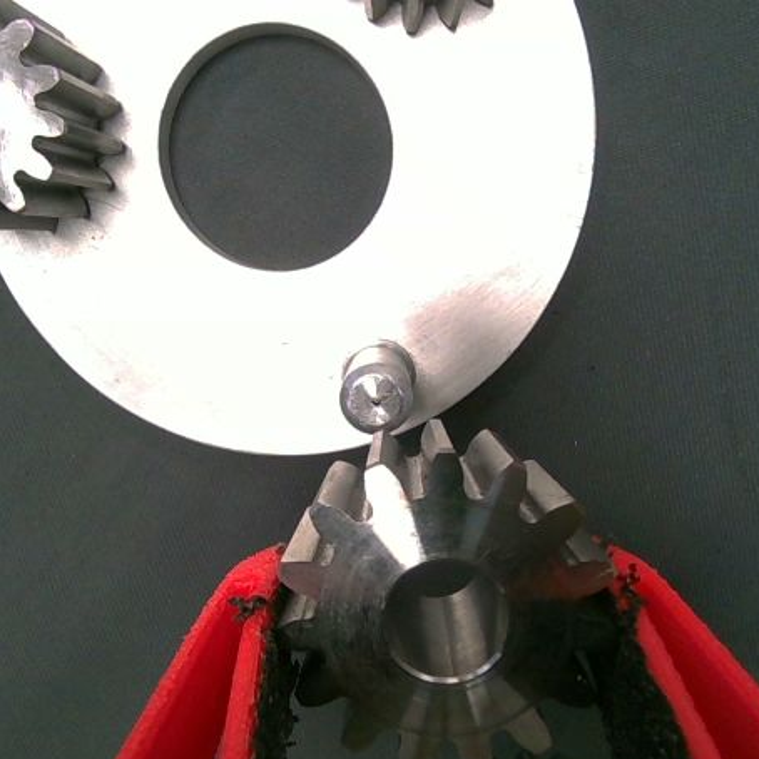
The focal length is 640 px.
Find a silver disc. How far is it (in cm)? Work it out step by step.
Position in the image: (218, 350)
Opposite edges: (61, 227), (579, 227)
Size in pixels = 579 - 61 = 518 px
Physical size ≈ 11.5 cm
Distance from the camera = focal length × physical size / size in pixels = 640 × 11.5 / 518 = 14.2 cm
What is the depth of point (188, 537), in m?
0.167
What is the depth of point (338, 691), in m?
0.078
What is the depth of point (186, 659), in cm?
7.1
